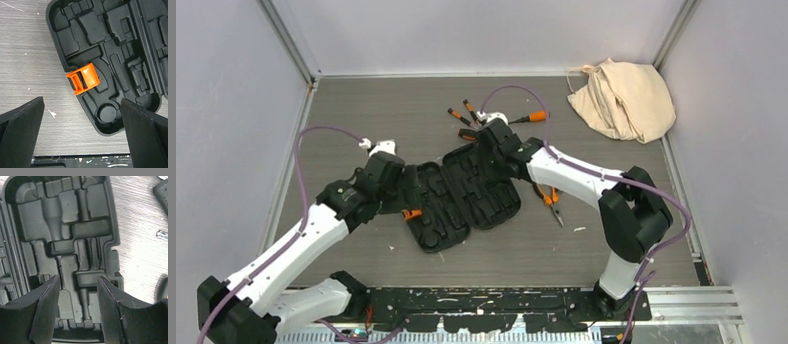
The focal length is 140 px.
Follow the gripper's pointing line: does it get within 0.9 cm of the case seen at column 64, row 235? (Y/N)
N
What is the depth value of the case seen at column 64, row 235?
About 19.4 cm
